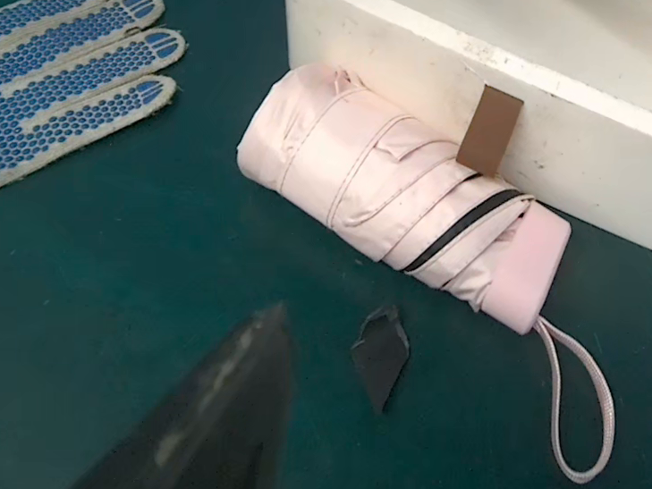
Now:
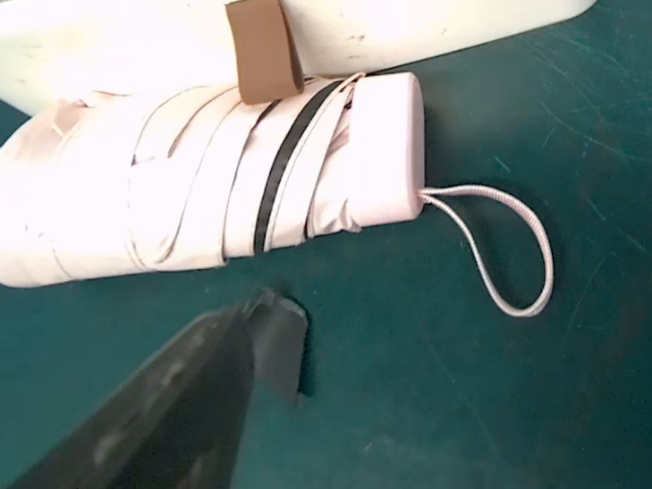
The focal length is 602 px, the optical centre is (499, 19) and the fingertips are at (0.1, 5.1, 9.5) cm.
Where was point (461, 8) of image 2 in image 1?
[623, 201]
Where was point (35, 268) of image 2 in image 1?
[267, 166]
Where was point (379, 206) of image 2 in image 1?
[509, 306]
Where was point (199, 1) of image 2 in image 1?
[473, 71]
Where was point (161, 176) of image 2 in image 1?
[386, 170]
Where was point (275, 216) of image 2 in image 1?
[439, 256]
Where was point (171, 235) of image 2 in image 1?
[367, 214]
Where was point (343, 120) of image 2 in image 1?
[515, 223]
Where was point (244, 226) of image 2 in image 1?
[415, 246]
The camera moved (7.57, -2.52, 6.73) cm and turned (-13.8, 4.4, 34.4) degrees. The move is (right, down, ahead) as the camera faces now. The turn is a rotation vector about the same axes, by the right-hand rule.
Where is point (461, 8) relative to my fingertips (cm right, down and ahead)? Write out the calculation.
Same point in image 1: (623, 201)
Lens distortion: small
With the camera's turn undone = (623, 201) rotated by (13.8, -4.4, -34.4) degrees = (611, -26)
Parallax in x = 611 − 461 = 150 px
Pixels from centre = 611 − 499 = 112 px
Depth = (focal length × move right − pixels from centre × move ahead) / parallax = (602 × 7.57 − 112 × 6.73) / 150 = (4557.14 − 753.76) / 150 = 3803.38 / 150 = 25.4 cm
Right of the camera = (x − centre x) × depth / focal length = (461 − 499) × 25.4 / 602 = -1.6 cm
Down from the camera = (y − centre y) × depth / focal length = (8 − 19) × 25.4 / 602 = -0.5 cm
Offset = (right, down, depth) − fingertips = (-1.6, -0.5, 25.4) − (0.1, 5.1, 9.5) = (-1.7, -5.6, 15.9) cm
If I closed now, would that point be between the fingertips? no
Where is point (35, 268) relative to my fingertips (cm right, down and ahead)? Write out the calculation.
Same point in image 1: (267, 166)
Lens distortion: small
With the camera's turn undone = (267, 166) rotated by (13.8, -4.4, -34.4) degrees = (309, 143)
Parallax in x = 309 − 35 = 274 px
Pixels from centre = 309 − 499 = -190 px
Depth = (focal length × move right − pixels from centre × move ahead) / parallax = (602 × 7.57 − (-190) × 6.73) / 274 = (4557.14 − (-1278.7)) / 274 = 5835.84 / 274 = 21.3 cm
Right of the camera ≈ -16.5 cm
Down from the camera ≈ 8.3 cm
Offset = (right, down, depth) − fingertips = (-16.5, 8.3, 21.3) − (0.1, 5.1, 9.5) = (-16.6, 3.2, 11.8) cm
If I closed now, would that point be between the fingertips? no
